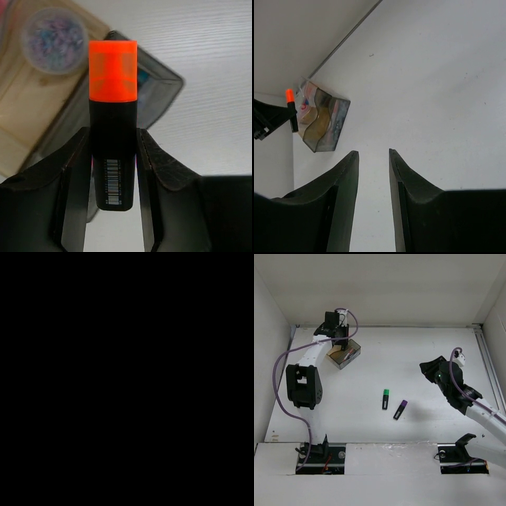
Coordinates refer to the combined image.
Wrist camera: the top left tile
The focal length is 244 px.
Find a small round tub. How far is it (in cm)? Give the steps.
Location: (55, 41)
Edges: (54, 7), (54, 74)
Span in the image = 74 - 7 = 67 px
True span ~ 5.7 cm
Depth = focal length * true span / span in the image = 244 * 5.7 / 67 = 20.8 cm
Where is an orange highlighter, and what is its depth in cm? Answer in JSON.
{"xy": [113, 110], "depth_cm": 12.7}
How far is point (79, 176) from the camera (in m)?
0.09
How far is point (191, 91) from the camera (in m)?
0.28
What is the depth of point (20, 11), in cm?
20.4
